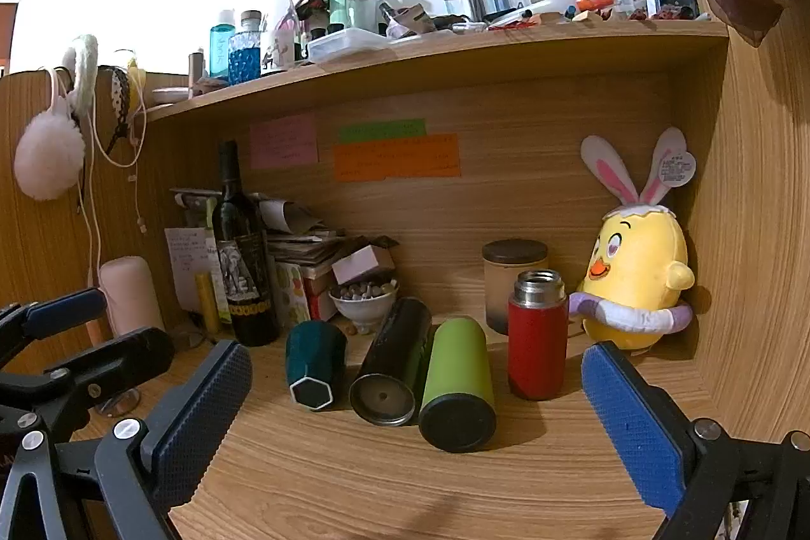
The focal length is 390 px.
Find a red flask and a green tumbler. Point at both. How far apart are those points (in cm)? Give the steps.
Red flask: at (537, 307), depth ≈ 34.4 cm
Green tumbler: at (455, 417), depth ≈ 29.8 cm
Difference in the image plane ≈ 11.4 cm
Depth difference = 34.4 - 29.8 = 4.6 cm
Distance = √(difference in the image plane² + depth difference²) = √(11.4² + 4.6²) = 12.3 cm
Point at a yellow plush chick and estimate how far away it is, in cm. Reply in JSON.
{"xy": [639, 253], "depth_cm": 38.1}
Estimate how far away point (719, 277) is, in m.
0.315
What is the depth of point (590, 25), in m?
0.282
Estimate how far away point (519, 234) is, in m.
0.566
